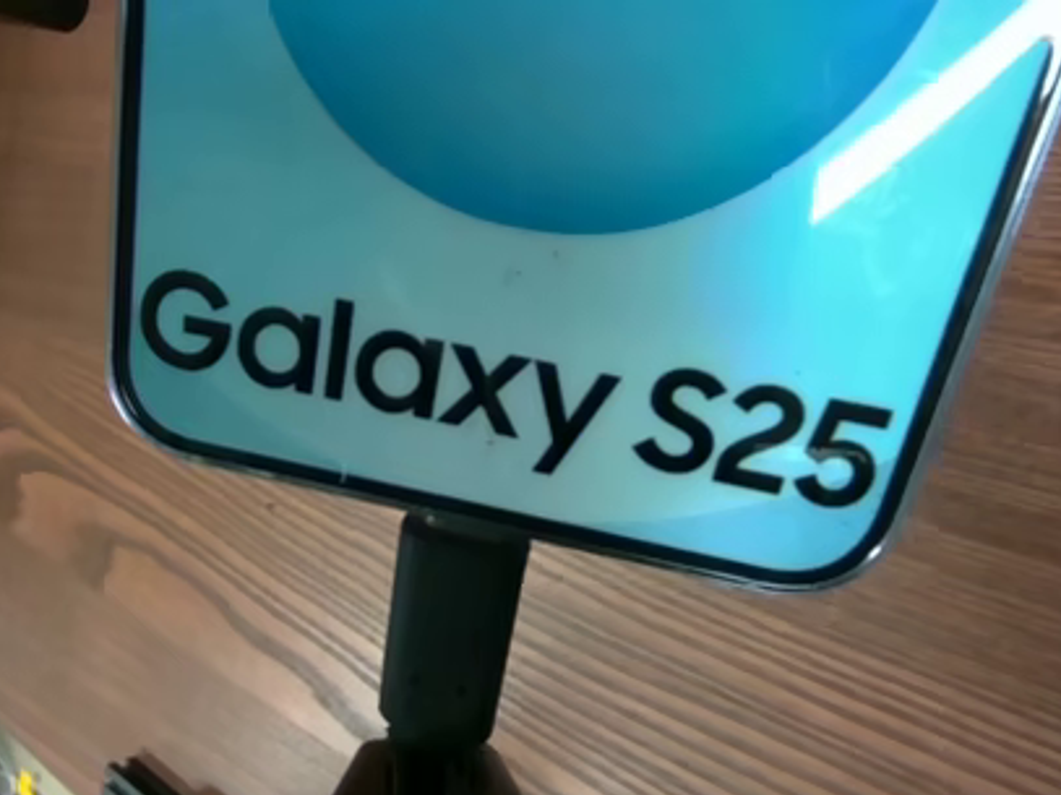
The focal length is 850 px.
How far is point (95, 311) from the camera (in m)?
0.59
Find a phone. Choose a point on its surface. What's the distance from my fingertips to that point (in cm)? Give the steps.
Where the fingertips would meet: pixel (428, 777), depth ~ 9.5 cm
Phone: pixel (569, 261), depth ~ 6.2 cm
Ahead = object depth - fingertip depth = 6.2 - 9.5 = -3.3 cm
Right of the fingertips ~ 1.0 cm
Down from the fingertips ~ -5.0 cm
Distance = sqrt(ahead**2 + right**2 + down**2) = sqrt((-3.3)**2 + 1.0**2 + (-5.0)**2) = 6.1 cm
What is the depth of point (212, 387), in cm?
7.3
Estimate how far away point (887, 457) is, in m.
0.06
